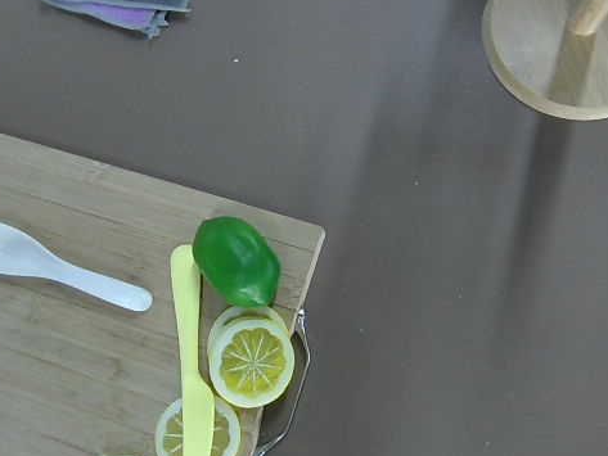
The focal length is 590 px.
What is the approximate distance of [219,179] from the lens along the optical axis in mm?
476

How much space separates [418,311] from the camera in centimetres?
43.5

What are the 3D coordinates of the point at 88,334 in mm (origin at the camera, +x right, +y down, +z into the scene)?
(-158, 78, 445)

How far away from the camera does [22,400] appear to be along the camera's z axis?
1.443 feet

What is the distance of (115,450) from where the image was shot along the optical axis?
0.423m

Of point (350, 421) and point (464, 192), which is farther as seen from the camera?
point (464, 192)

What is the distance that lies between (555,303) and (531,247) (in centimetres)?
4.5

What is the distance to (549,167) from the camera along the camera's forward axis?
45.0 cm

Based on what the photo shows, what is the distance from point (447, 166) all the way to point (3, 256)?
34.2 cm

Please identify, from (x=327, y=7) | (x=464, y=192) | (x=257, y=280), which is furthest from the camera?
(x=327, y=7)

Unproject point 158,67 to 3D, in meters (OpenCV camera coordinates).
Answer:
(-0.122, -0.135, 0.506)

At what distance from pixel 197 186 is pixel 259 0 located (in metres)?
0.173

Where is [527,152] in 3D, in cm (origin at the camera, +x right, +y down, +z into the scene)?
(17.4, -5.9, 45.4)

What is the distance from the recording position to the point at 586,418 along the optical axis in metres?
0.405

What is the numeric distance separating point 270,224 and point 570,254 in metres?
0.224

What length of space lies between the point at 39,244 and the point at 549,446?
39.4cm

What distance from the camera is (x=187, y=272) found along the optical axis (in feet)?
1.442

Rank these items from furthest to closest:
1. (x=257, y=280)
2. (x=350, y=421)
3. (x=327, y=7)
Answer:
(x=327, y=7) > (x=350, y=421) > (x=257, y=280)

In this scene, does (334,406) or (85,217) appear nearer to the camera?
(334,406)

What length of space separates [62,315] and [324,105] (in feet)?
0.846

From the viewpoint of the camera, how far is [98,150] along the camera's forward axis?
492 millimetres

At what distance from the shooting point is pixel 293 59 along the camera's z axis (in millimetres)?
495

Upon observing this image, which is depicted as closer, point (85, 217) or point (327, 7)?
point (85, 217)
